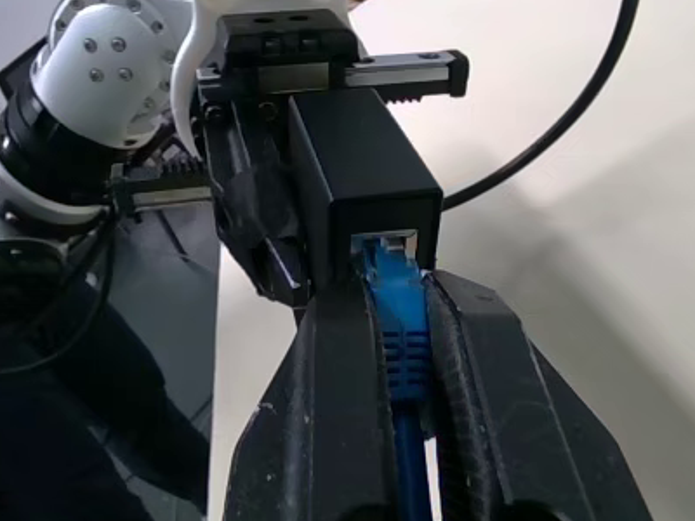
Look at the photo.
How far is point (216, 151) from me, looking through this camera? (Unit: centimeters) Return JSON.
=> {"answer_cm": 16.0}
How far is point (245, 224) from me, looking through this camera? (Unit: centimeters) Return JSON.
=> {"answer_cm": 13.9}
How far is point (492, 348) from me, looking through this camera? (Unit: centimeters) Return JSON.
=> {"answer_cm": 7.3}
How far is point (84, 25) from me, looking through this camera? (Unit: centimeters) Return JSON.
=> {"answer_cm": 25.1}
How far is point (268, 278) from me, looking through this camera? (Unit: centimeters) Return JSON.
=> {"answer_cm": 13.7}
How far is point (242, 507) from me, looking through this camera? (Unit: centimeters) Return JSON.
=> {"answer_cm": 6.2}
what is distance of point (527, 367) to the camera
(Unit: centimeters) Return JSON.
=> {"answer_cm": 7.1}
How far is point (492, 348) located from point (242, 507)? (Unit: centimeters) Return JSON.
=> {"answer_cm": 3.0}
